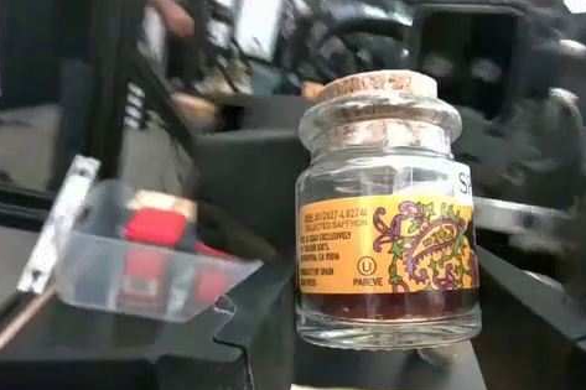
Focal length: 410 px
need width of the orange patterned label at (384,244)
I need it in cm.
1.9 cm

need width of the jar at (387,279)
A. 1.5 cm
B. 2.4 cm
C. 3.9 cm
C. 3.9 cm

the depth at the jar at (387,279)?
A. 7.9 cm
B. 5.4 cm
A. 7.9 cm

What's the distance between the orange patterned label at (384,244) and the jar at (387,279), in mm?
7 mm

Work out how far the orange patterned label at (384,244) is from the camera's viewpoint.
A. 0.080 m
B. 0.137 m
A. 0.080 m

